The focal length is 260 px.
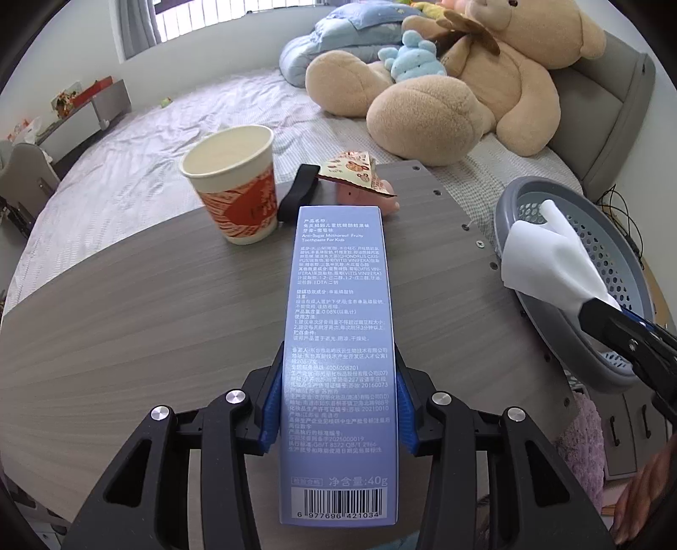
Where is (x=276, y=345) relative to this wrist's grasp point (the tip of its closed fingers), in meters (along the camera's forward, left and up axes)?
(0.030, 0.040, -0.005)

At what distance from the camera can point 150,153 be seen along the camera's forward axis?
52.7 centimetres

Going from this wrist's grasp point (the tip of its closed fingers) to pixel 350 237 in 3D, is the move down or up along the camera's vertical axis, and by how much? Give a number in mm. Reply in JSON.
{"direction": "up", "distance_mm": 57}

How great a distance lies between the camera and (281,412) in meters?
0.086

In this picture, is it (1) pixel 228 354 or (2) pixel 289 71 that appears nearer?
(1) pixel 228 354

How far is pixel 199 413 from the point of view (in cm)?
7.3

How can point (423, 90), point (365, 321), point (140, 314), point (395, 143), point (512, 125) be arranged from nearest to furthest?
point (365, 321), point (140, 314), point (423, 90), point (395, 143), point (512, 125)

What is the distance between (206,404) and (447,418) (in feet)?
0.464

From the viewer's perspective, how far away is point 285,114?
1.962 feet

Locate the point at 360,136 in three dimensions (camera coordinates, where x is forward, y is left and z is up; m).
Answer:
(0.511, -0.047, 0.328)

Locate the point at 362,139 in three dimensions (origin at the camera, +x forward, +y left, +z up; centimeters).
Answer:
(50.0, -5.0, 31.1)

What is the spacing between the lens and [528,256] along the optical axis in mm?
116

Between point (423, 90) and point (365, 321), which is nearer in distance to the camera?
point (365, 321)

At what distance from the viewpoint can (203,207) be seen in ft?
0.766

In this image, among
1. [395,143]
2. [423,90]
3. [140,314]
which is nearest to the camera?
[140,314]

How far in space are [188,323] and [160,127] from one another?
0.933 meters

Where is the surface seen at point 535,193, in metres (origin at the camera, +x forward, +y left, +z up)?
(0.239, -0.243, 0.112)

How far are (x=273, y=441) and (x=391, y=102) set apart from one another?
1.500 feet

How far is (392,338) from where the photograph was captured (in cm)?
10.0

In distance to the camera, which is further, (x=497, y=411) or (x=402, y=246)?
(x=402, y=246)

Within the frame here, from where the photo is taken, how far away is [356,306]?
4.20 inches

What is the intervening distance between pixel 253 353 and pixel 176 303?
81 mm

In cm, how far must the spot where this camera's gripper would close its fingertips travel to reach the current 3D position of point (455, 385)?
8.1

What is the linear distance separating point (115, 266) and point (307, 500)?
0.897ft

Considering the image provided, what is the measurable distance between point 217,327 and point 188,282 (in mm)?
53

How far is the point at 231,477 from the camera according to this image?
4.6cm

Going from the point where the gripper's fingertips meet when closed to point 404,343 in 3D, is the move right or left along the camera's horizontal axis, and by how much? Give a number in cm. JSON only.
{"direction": "right", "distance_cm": 4.2}
